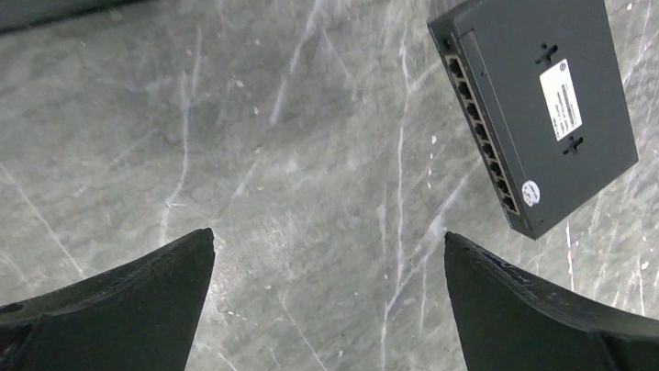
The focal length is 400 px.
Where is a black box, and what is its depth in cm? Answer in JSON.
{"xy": [521, 36], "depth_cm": 22.2}
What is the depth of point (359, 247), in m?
0.254
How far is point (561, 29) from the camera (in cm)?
23.0
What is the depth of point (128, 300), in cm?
9.1
